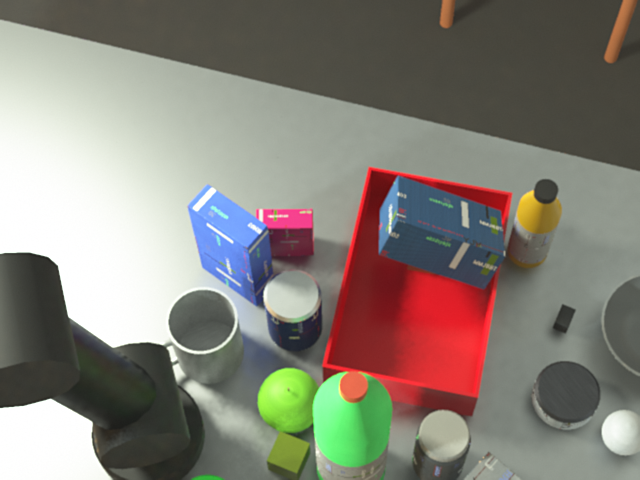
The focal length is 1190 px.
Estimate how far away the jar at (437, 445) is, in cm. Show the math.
True span ≈ 6.5 cm
Opposite edges: (415, 441), (468, 451)
Span in the image = sqrt((468 - 415)^2 + (451 - 441)^2) = 54 px
Depth = focal length * true span / span in the image = 1190 * 6.5 / 54 = 143.2 cm
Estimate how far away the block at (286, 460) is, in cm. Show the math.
True span ≈ 4.9 cm
Opposite edges: (281, 474), (296, 438)
Span in the image = sqrt((296 - 281)^2 + (474 - 438)^2) = 39 px
Depth = focal length * true span / span in the image = 1190 * 4.9 / 39 = 149.5 cm
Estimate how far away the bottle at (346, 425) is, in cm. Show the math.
True span ≈ 8.4 cm
Opposite edges: (314, 425), (390, 425)
Span in the image = 390 - 314 = 76 px
Depth = focal length * true span / span in the image = 1190 * 8.4 / 76 = 131.5 cm
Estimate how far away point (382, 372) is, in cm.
159.0
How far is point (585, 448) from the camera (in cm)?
154.2
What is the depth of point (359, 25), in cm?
274.9
